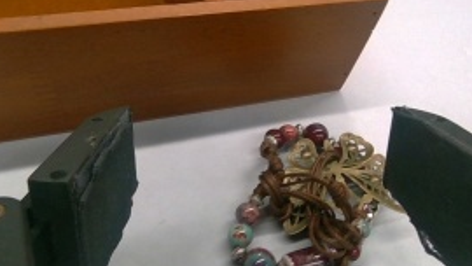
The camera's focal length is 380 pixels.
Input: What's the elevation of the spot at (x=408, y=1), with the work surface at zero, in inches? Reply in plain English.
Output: Relative to the work surface, the height of the spot at (x=408, y=1) is 0.0 inches.
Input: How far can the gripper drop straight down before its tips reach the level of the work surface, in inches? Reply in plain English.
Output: To bring its tips level with the work surface, the hand must descend 1.4 inches.
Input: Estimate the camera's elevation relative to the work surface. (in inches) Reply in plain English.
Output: The camera is 4.9 inches above the work surface.
